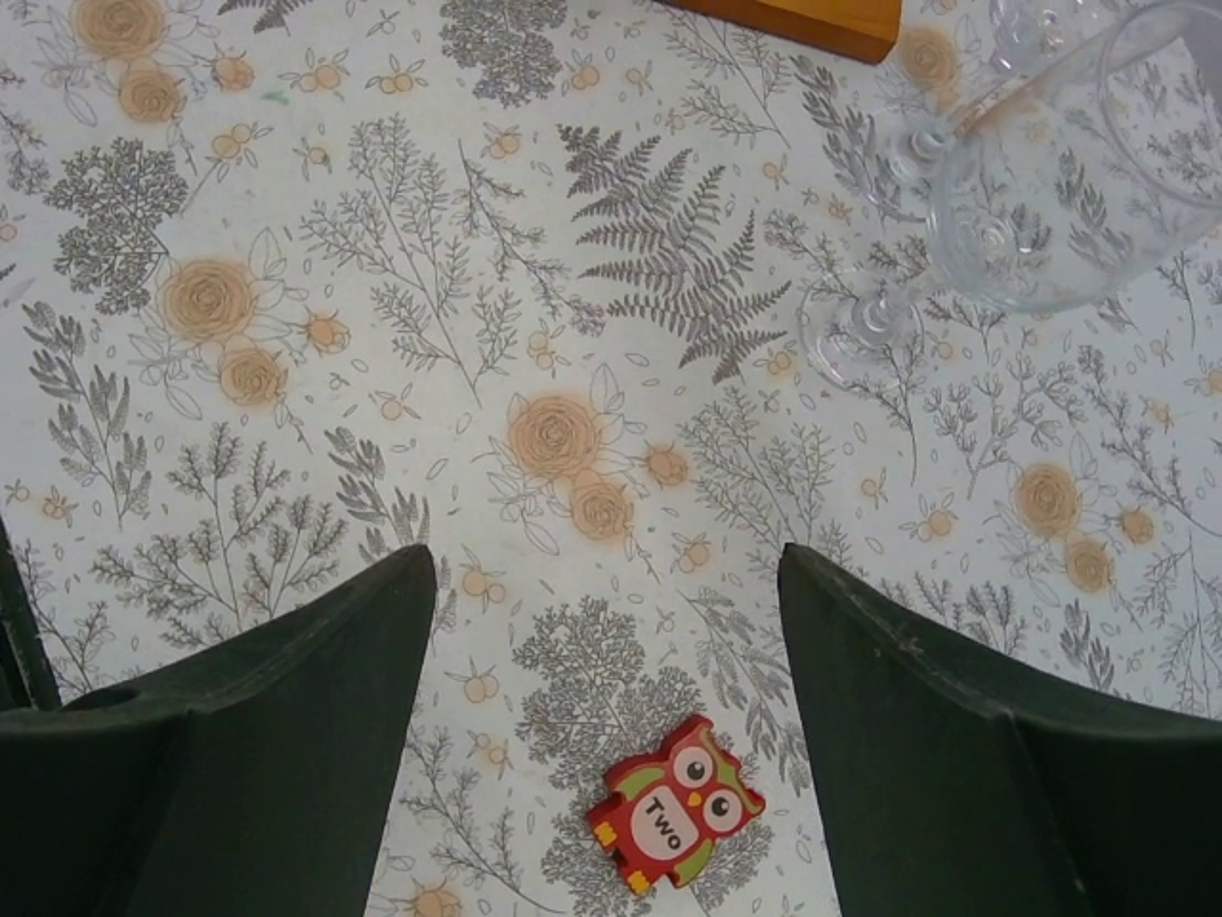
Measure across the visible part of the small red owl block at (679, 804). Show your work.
Physical size ≈ 6.8 cm
Endpoints: (610, 853), (740, 762)
Size in the image = √((740 − 610)² + (853 − 762)²) = 159 px
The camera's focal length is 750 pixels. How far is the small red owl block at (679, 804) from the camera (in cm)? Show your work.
Distance = focal length × physical size ÷ size in the image = 750 × 6.8 ÷ 159 = 32.1 cm
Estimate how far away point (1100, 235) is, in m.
0.226
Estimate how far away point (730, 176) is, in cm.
39.8
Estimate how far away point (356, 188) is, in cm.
36.3
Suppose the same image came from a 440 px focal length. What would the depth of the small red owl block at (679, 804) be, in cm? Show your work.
Distance = focal length × physical size ÷ size in the image = 440 × 6.8 ÷ 159 = 18.8 cm
